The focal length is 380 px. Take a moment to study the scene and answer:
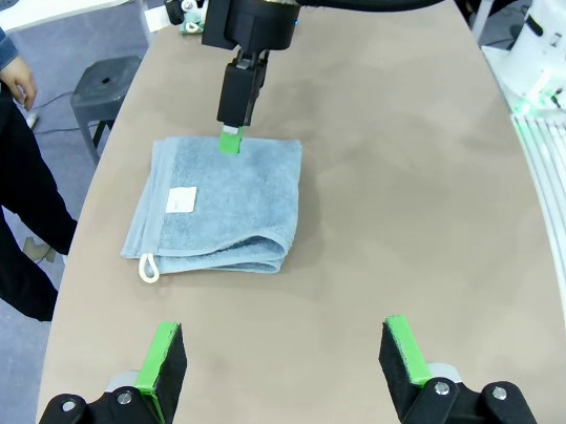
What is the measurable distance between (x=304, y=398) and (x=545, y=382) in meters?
0.27

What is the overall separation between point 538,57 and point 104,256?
2.832 ft

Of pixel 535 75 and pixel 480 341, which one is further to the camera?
pixel 535 75

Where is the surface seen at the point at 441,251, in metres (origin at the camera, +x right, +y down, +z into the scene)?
(0.179, 0.043, 0.403)

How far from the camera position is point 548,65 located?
62.8 cm

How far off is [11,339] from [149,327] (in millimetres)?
1326

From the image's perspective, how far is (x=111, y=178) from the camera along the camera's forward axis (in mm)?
463

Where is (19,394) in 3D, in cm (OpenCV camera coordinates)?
(-101.5, 68.7, 108.9)

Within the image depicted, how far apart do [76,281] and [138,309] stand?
90mm

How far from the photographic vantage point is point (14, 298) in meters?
0.83

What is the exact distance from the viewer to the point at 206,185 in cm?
44.8

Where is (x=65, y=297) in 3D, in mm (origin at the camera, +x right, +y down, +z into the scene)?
(-250, 96, 381)

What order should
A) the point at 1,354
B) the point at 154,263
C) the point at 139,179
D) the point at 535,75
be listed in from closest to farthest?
the point at 154,263 < the point at 139,179 < the point at 535,75 < the point at 1,354

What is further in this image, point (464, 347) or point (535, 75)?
point (535, 75)

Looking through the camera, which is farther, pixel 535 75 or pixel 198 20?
pixel 535 75

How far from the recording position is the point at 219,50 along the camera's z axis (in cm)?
58.9

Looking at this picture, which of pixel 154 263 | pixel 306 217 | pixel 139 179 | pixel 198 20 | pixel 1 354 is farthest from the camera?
pixel 1 354

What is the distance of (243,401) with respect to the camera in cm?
32.8

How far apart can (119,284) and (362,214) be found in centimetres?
28.5

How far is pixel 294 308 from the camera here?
0.38 m

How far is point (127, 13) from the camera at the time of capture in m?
2.28

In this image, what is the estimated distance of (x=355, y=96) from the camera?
526 millimetres

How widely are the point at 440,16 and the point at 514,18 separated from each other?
6.405 feet
